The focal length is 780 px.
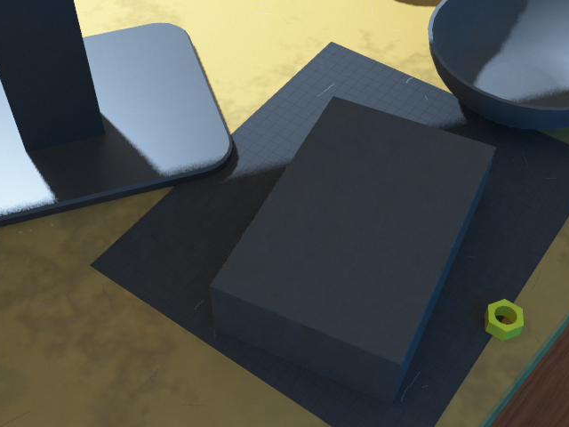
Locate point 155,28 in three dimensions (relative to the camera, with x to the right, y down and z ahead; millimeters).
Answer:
(-102, -147, 618)

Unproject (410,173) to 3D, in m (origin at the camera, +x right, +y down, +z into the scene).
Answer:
(0.075, -0.024, 0.470)

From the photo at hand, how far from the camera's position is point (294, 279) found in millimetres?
420

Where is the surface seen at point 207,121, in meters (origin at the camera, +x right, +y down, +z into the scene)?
(-0.054, -0.065, 0.549)

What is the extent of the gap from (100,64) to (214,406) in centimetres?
29.2

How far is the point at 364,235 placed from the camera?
1.443ft

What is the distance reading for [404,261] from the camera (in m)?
0.428

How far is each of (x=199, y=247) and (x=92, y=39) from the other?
21.9 centimetres

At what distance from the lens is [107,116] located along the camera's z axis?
552 millimetres

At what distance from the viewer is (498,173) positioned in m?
0.533

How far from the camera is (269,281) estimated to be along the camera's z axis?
0.419 m

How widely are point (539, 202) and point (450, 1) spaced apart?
16.7cm

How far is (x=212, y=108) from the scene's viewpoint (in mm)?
558

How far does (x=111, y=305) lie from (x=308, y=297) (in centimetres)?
12.6

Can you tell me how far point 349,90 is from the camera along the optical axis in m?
0.586

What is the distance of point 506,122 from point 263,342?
227mm

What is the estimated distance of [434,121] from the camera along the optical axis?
22.23 inches
